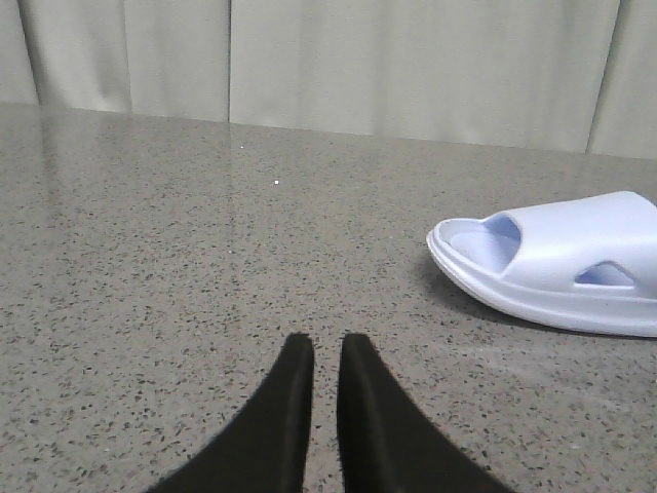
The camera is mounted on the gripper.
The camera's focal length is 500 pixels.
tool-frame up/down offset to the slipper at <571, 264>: down by 4cm
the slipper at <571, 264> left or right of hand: right
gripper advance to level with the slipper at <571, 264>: 14cm
